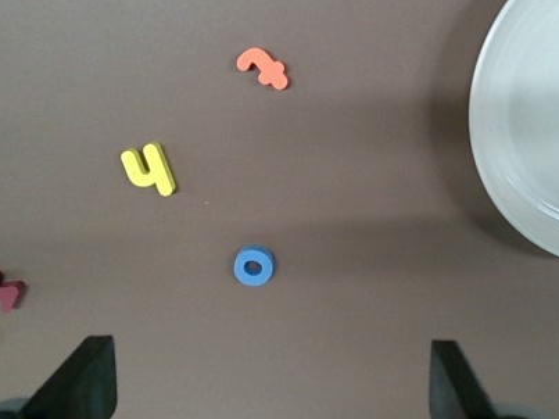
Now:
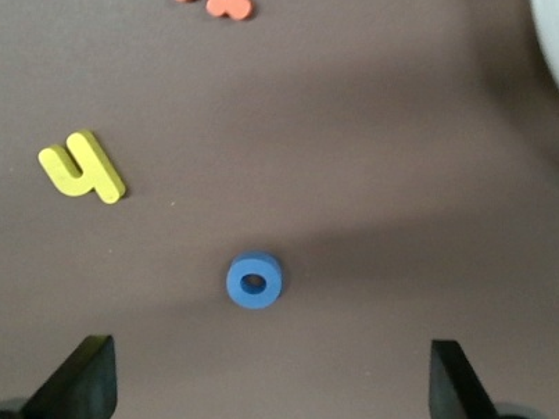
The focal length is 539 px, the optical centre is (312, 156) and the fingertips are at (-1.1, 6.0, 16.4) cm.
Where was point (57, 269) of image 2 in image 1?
[114, 236]
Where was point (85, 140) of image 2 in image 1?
[155, 149]
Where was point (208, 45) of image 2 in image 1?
[254, 100]
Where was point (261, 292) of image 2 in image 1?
[257, 275]
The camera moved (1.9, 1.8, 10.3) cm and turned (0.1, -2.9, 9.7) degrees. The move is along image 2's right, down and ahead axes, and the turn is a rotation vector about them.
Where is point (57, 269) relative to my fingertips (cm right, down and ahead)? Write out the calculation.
In image 1: (114, 236)
Lens distortion: small
With the camera's turn undone = (114, 236) rotated by (-0.1, 2.9, -9.7) degrees = (160, 265)
Disparity in x = 160 − 57 = 103 px
Pixels from centre = 160 − 312 = -152 px
Depth = (focal length × move right − pixels from centre × move ahead) ÷ disparity = (539 × 1.9 − (-152) × 10.3) ÷ 103 = (1024.1 − (-1565.6)) ÷ 103 = 2589.7 ÷ 103 = 25.1 cm
Right of the camera = (x − centre x) × depth ÷ focal length = (57 − 312) × 25.1 ÷ 539 = -11.9 cm
Down from the camera = (y − centre y) × depth ÷ focal length = (269 − 156) × 25.1 ÷ 539 = 5.3 cm
From the fingertips = (right, down, depth) − fingertips = (-11.9, 5.3, 25.1) − (-1.1, 6.0, 16.4) = (-10.8, -0.7, 8.7) cm
If I closed now, would that point be between the fingertips? no
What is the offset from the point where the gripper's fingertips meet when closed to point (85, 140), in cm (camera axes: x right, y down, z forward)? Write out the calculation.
In image 1: (155, 149)
Lens distortion: small
With the camera's turn undone = (155, 149) rotated by (-0.1, 2.9, -9.7) degrees = (185, 174)
Disparity in x = 185 − 85 = 100 px
Pixels from centre = 185 − 312 = -127 px
Depth = (focal length × move right − pixels from centre × move ahead) ÷ disparity = (539 × 1.9 − (-127) × 10.3) ÷ 100 = (1024.1 − (-1308.1)) ÷ 100 = 2332.2 ÷ 100 = 23.3 cm
Right of the camera = (x − centre x) × depth ÷ focal length = (85 − 312) × 23.3 ÷ 539 = -9.8 cm
Down from the camera = (y − centre y) × depth ÷ focal length = (140 − 156) × 23.3 ÷ 539 = -0.7 cm
From the fingertips = (right, down, depth) − fingertips = (-9.8, -0.7, 23.3) − (-1.1, 6.0, 16.4) = (-8.7, -6.7, 6.9) cm
If I closed now, would that point be between the fingertips? no
